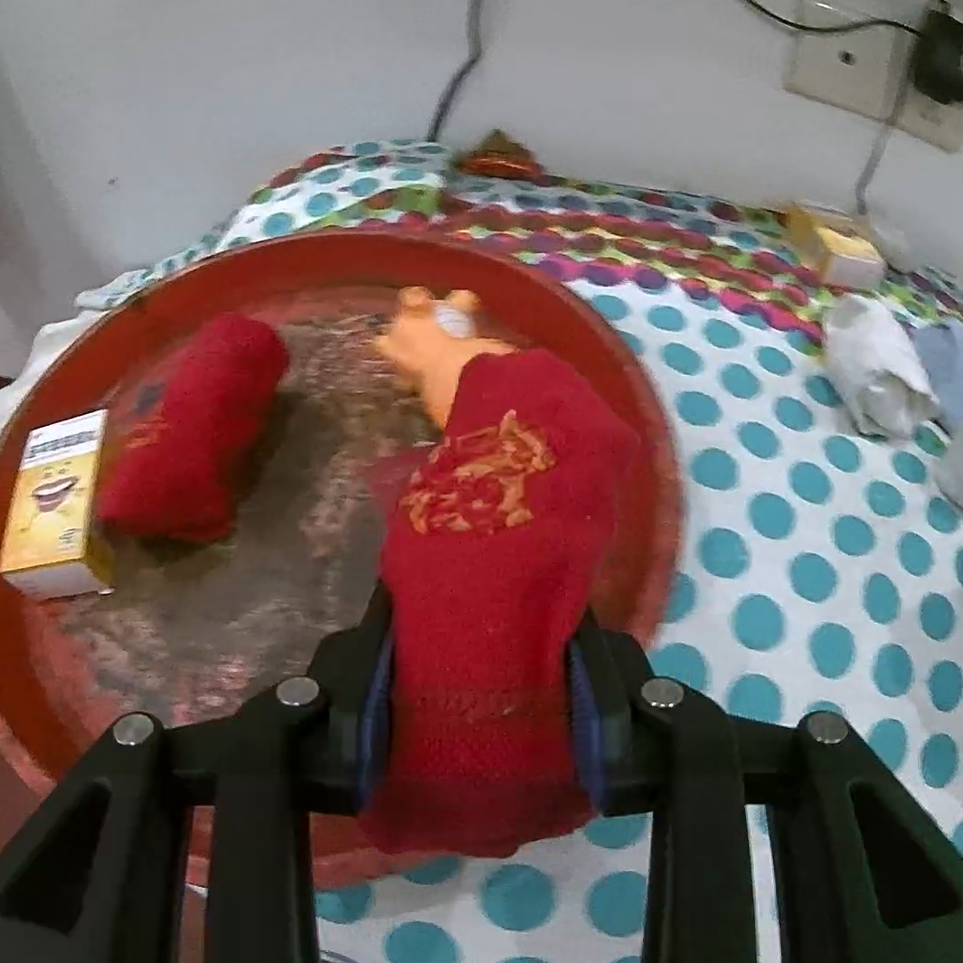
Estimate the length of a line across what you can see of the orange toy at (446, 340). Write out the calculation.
Actual size ≈ 4.1 cm
Edges: (400, 375), (472, 321)
Apparent size = √((472 - 400)² + (375 - 321)²) = 90 px
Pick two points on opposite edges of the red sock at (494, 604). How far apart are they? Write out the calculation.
Actual size ≈ 3.4 cm
Edges: (391, 591), (581, 616)
Apparent size = √((581 - 391)² + (616 - 591)²) = 192 px
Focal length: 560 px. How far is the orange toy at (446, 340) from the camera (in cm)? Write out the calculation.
Distance = focal length × actual size / apparent size = 560 × 4.1 / 90 = 25.5 cm
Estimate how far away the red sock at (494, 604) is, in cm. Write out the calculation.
Distance = focal length × actual size / apparent size = 560 × 3.4 / 192 = 9.9 cm
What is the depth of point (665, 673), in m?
0.178
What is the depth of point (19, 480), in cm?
19.7
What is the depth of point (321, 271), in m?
0.315
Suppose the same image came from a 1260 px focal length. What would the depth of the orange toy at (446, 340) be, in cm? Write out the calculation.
Distance = focal length × actual size / apparent size = 1260 × 4.1 / 90 = 57.4 cm
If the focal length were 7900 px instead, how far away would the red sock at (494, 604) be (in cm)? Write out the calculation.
Distance = focal length × actual size / apparent size = 7900 × 3.4 / 192 = 139.9 cm
